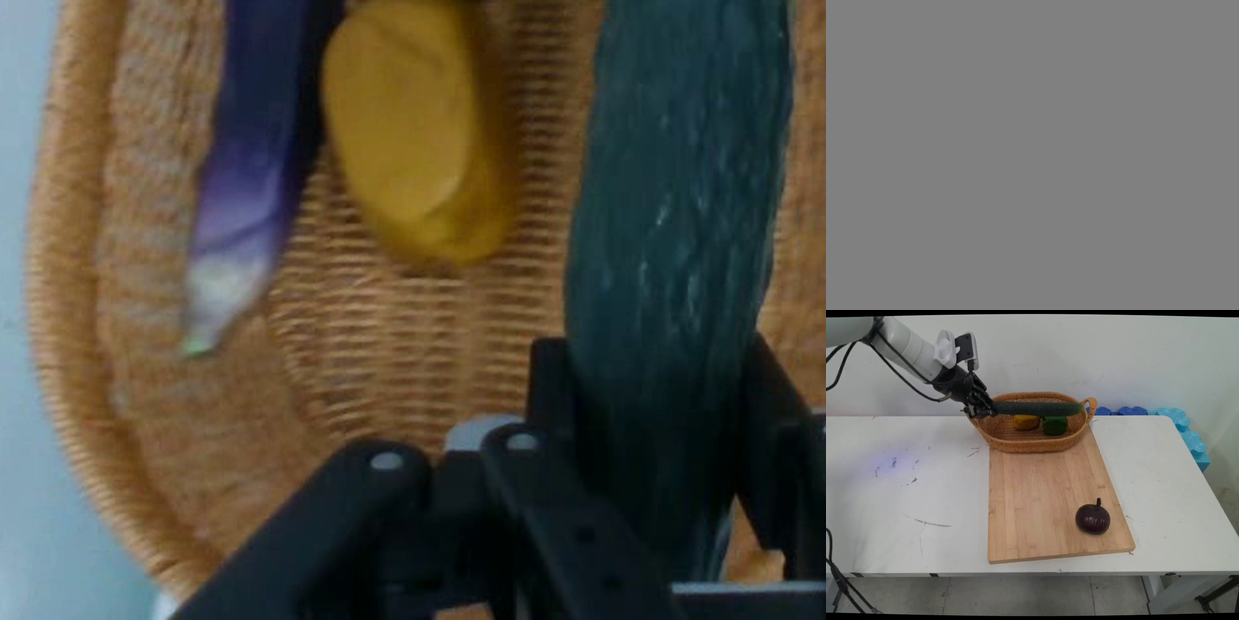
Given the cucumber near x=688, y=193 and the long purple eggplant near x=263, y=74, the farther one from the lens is the long purple eggplant.
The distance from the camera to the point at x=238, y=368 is 39cm.
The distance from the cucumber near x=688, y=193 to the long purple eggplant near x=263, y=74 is 24cm.
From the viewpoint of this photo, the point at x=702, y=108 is 16cm away.
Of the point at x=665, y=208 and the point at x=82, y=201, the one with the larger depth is the point at x=82, y=201.
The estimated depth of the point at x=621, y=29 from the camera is 17cm.
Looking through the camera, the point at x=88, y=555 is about 41cm away.
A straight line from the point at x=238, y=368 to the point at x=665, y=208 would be 24cm long.
